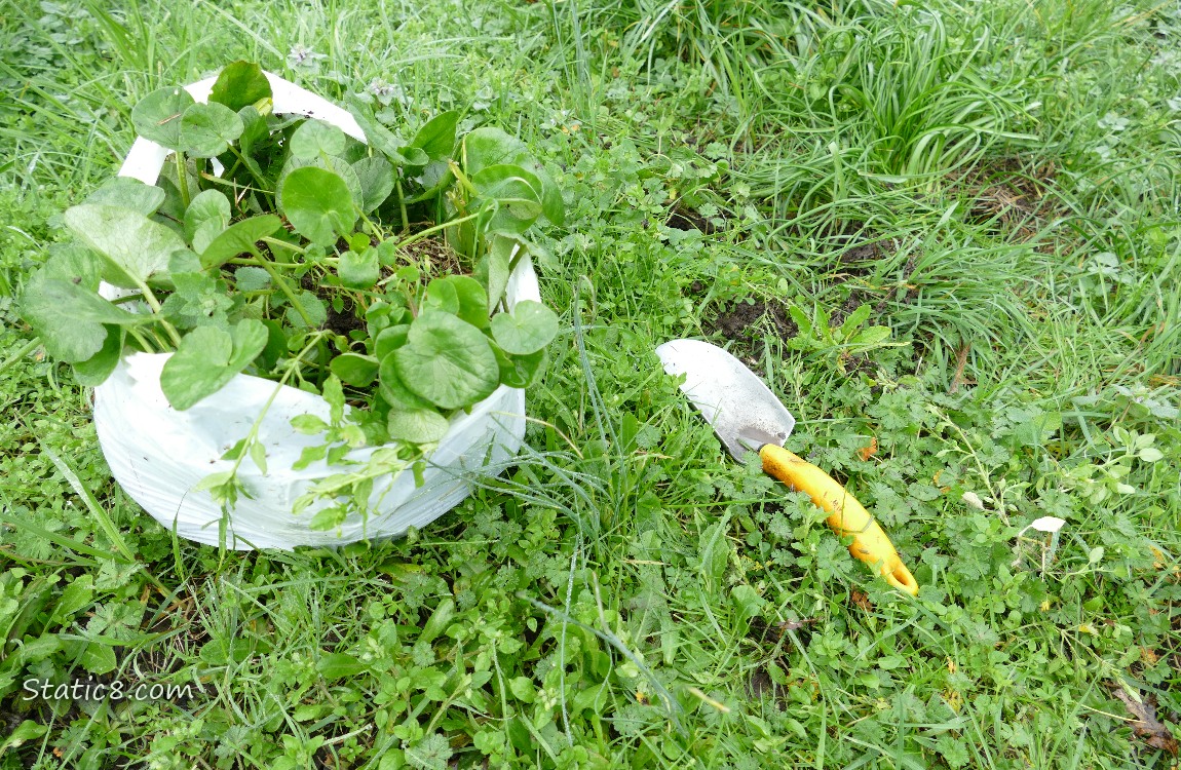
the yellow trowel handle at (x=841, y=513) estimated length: 15.8 centimetres
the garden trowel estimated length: 28.4 centimetres
